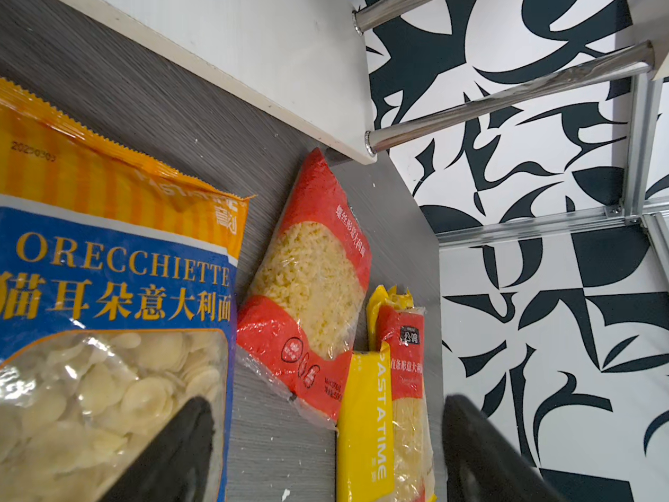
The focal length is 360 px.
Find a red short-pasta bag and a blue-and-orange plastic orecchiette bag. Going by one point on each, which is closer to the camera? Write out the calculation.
Red short-pasta bag: pixel (309, 284), depth ≈ 32.7 cm
Blue-and-orange plastic orecchiette bag: pixel (59, 328), depth ≈ 14.4 cm
Comparison: 14.4 < 32.7
Answer: blue-and-orange plastic orecchiette bag
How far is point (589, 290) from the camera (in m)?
0.779
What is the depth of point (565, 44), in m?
0.539
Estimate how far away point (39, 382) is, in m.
0.136
